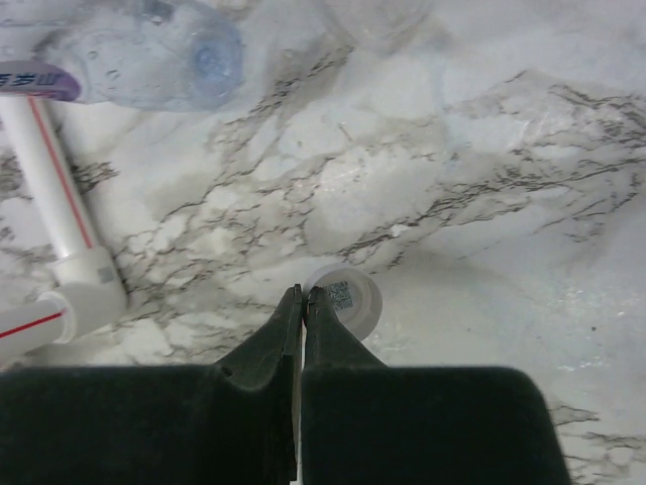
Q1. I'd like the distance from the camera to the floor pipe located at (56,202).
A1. 25.2 cm

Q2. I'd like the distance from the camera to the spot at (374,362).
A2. 8.0 cm

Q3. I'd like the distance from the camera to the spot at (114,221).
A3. 27.0 cm

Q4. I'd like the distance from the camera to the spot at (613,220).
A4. 17.2 cm

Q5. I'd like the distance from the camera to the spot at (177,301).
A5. 26.3 cm

